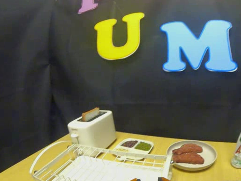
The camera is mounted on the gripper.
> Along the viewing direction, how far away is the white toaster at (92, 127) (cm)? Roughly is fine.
58 cm.
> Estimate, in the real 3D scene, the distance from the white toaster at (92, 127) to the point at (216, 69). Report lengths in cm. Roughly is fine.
60 cm.
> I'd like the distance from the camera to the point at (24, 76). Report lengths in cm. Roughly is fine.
87 cm.
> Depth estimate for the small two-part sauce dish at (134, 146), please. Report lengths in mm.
617 mm.
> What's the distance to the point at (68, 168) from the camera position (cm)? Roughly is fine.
49 cm.
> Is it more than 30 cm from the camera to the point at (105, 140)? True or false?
True.
